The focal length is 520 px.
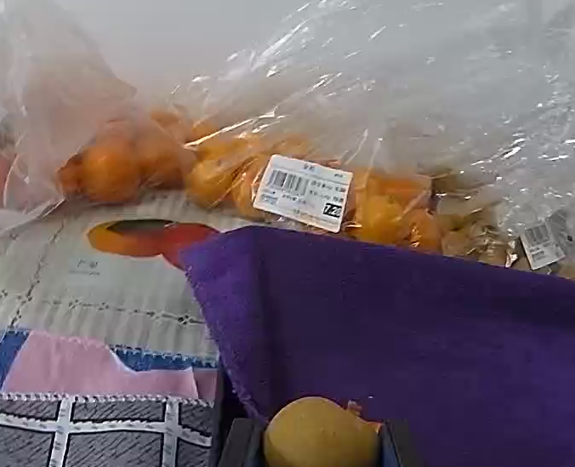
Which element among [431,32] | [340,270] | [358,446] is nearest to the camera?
[358,446]

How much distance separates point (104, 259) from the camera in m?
0.26

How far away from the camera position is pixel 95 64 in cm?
25.4

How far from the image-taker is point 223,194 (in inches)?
12.95

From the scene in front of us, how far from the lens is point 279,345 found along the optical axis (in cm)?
21.6

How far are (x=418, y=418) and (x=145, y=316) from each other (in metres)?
0.13

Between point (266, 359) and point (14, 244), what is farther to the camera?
point (14, 244)

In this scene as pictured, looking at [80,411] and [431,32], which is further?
[431,32]

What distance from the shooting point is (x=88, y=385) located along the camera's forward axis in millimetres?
191

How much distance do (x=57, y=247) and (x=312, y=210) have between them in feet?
0.49

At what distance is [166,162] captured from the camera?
0.34 metres

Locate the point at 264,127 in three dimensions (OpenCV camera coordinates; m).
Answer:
(-0.014, -0.067, 0.323)

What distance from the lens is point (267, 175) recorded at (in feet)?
1.05

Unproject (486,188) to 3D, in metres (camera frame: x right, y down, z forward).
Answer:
(0.128, -0.032, 0.323)

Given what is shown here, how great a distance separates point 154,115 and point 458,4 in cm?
21.4

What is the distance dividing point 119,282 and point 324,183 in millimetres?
134

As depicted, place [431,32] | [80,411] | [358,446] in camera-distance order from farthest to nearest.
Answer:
[431,32]
[80,411]
[358,446]

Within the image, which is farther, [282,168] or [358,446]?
[282,168]

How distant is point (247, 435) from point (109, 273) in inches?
6.80

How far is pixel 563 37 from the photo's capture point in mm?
348

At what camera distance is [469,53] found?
1.059 ft

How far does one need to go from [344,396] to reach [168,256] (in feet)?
0.41

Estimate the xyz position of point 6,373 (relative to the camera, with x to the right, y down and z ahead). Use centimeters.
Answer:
(-11.6, 5.3, 18.7)
